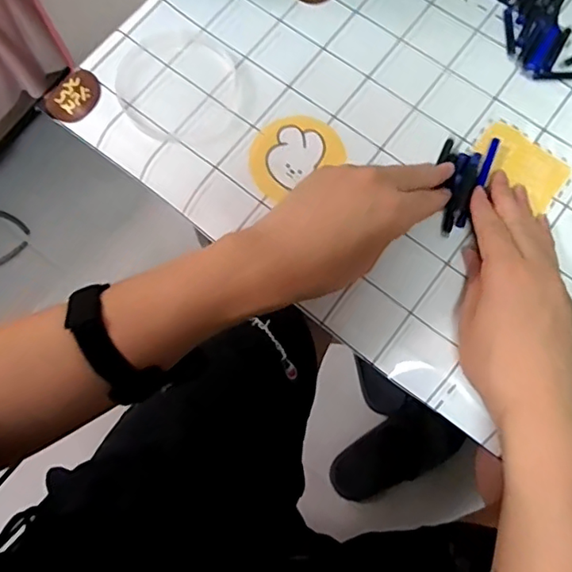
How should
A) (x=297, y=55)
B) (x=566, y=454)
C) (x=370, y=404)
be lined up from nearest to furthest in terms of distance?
1. (x=566, y=454)
2. (x=297, y=55)
3. (x=370, y=404)

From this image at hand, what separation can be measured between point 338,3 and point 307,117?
12.4 cm

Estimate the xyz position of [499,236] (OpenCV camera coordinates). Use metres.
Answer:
(0.150, -0.036, 0.396)

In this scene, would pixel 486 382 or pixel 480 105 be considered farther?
pixel 480 105

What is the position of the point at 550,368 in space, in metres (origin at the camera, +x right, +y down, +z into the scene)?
(0.162, 0.050, 0.351)

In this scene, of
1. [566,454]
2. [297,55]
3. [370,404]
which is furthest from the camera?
[370,404]

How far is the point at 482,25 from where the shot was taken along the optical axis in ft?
1.60

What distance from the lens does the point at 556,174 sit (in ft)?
1.49

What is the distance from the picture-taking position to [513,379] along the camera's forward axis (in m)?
0.35

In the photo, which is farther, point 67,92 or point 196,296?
point 67,92

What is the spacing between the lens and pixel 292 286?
13.99 inches

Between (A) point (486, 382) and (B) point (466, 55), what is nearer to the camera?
(A) point (486, 382)

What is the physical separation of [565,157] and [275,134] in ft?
0.78

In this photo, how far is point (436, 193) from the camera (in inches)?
16.27

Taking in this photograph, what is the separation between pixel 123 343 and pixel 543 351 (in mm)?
260

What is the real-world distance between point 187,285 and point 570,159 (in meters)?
0.33

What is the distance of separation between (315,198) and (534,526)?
0.23 meters

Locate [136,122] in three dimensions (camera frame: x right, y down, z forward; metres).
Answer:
(-0.126, -0.138, 0.462)

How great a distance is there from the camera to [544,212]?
44.6cm

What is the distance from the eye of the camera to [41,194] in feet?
3.90

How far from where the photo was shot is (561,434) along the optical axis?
342 millimetres

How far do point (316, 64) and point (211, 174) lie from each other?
138 mm

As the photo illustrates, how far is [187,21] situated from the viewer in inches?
19.08
